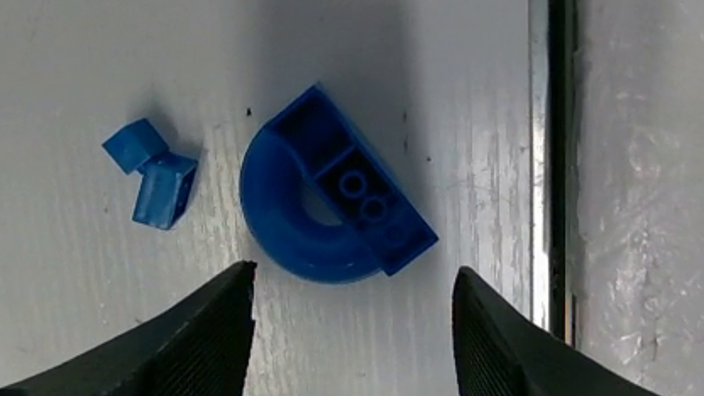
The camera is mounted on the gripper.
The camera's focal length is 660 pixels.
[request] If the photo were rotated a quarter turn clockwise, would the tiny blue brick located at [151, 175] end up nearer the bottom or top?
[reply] Top.
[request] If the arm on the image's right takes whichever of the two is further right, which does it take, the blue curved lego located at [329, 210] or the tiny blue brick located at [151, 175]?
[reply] The blue curved lego.
